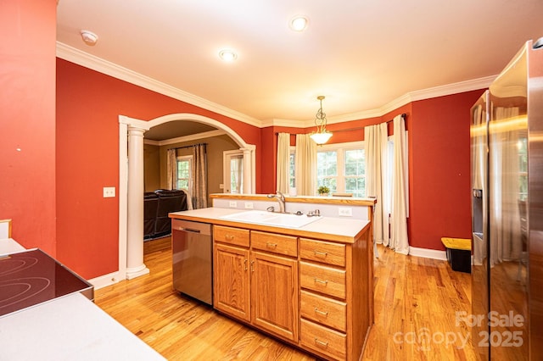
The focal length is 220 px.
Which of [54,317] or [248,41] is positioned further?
[248,41]

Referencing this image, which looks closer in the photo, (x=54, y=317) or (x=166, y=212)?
(x=54, y=317)

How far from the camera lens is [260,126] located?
5195 mm

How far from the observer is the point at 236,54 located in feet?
7.90

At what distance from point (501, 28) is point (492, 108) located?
5.31 ft

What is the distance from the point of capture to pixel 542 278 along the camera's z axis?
0.83 m

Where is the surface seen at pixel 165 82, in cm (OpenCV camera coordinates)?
(-151, -139, 307)

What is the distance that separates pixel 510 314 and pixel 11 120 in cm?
254

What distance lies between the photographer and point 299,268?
148 cm

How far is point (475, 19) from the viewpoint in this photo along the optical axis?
6.26 feet

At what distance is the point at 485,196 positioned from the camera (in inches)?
47.4

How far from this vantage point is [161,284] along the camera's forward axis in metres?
2.59

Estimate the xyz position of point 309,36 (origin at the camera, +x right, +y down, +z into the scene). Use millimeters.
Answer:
(366, -1404, 2109)

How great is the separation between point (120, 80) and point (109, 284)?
2.47 meters

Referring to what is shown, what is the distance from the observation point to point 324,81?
3113 mm

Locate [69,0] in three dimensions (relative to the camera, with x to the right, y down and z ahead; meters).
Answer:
(-1.56, -1.40, 1.68)

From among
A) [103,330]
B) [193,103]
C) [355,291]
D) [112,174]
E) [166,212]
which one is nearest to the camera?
[103,330]

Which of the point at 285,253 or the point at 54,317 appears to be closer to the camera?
the point at 54,317

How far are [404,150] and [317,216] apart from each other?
2646mm

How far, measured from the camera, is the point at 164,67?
2.67m

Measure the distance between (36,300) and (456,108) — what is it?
450 centimetres

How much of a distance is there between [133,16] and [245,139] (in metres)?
3.04

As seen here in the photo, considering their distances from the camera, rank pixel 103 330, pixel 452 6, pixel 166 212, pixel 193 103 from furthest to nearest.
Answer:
pixel 166 212 → pixel 193 103 → pixel 452 6 → pixel 103 330
